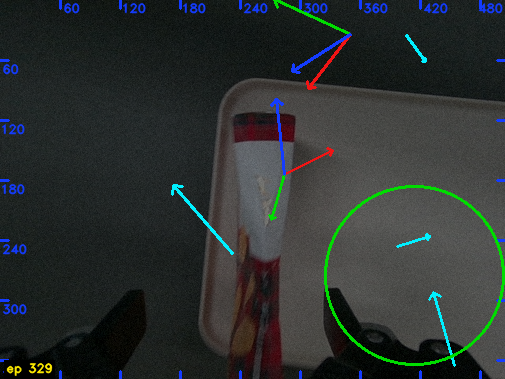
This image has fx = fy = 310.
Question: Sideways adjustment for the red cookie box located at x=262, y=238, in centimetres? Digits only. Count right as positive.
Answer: 1.7

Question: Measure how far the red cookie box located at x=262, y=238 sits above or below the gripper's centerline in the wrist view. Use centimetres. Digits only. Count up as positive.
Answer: 2.1

